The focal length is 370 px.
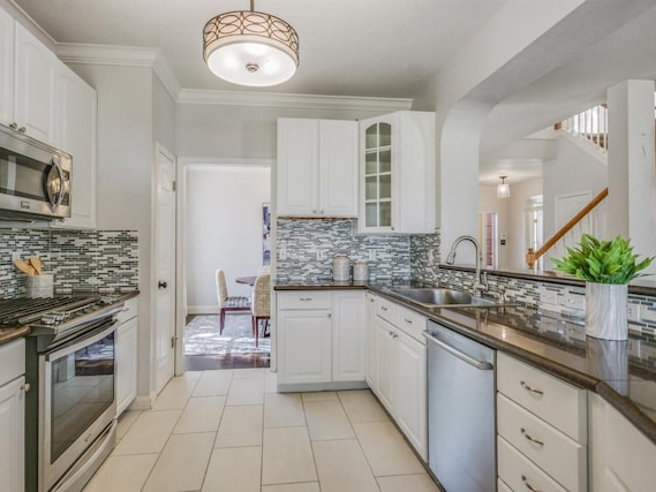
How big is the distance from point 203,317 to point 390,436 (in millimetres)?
4270

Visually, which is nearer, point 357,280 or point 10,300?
point 10,300

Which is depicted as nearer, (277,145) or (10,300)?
(10,300)

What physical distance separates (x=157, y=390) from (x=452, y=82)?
3.30m

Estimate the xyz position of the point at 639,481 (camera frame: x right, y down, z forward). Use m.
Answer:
(0.65, 0.49, 0.80)

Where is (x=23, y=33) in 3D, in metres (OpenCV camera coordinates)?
(-1.63, -1.13, 1.93)

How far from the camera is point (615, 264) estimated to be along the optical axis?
131 cm

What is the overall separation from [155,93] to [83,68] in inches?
20.2

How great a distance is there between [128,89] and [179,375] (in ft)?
8.03

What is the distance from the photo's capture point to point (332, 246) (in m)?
3.60

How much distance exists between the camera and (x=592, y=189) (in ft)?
16.4

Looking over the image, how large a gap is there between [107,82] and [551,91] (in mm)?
3634

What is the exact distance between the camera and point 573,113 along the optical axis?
390 cm

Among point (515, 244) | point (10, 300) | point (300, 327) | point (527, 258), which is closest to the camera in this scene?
point (10, 300)

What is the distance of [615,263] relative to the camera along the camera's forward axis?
51.5 inches

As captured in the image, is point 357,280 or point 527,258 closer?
point 357,280

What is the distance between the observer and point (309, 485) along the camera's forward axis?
74.4 inches

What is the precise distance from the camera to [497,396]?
138 centimetres

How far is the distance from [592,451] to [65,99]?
10.1ft

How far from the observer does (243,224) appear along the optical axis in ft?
20.8

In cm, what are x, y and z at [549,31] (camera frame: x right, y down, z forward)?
(108, -105, 185)

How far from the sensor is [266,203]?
6.33m

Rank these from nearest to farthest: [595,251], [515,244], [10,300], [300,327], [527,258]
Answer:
[595,251] → [10,300] → [300,327] → [527,258] → [515,244]
